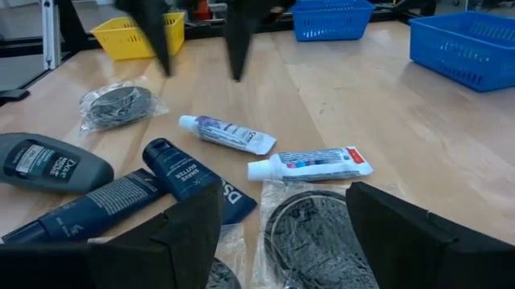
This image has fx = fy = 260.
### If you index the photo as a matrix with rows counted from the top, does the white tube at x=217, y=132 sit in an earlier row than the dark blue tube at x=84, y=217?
yes

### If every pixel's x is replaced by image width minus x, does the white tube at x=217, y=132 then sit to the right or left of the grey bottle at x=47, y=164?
left

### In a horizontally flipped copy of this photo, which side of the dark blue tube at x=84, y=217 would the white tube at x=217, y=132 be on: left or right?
left

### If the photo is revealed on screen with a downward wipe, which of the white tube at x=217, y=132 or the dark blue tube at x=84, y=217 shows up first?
the white tube

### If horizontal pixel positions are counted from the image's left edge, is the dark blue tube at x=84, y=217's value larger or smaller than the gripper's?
smaller

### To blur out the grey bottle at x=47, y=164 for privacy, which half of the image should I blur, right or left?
left

